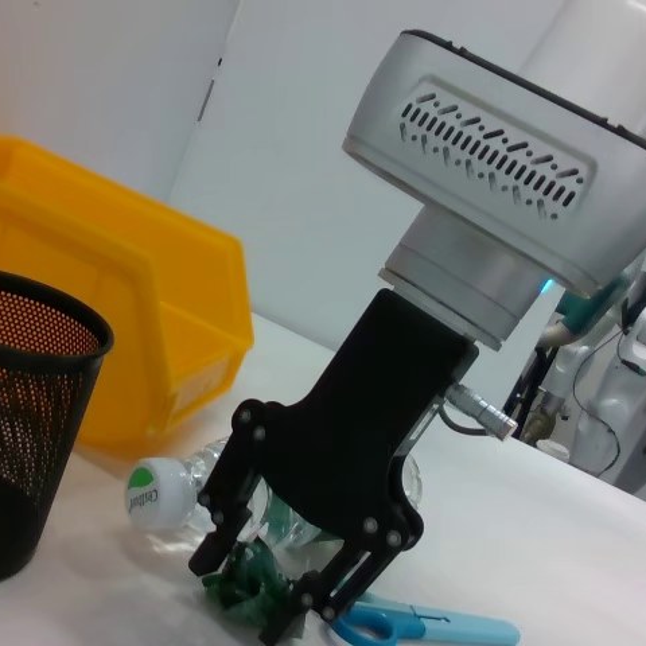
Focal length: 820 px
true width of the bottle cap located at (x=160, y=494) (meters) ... 0.033
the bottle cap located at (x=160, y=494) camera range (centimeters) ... 36.7
